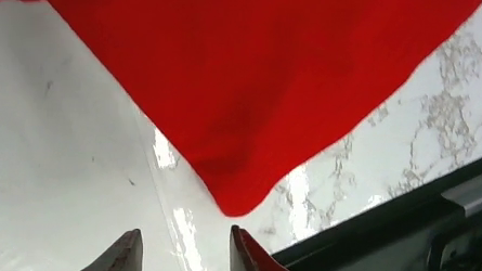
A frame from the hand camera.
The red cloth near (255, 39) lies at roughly 16.6 cm from the camera.
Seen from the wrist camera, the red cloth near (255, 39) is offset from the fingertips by 2.8 cm to the right.
